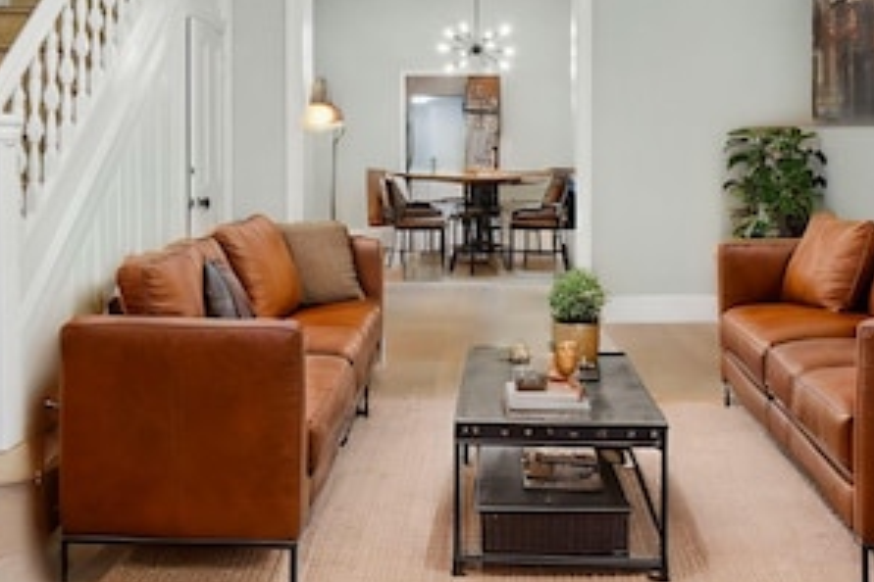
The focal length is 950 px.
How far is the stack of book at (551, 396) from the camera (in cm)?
297.1
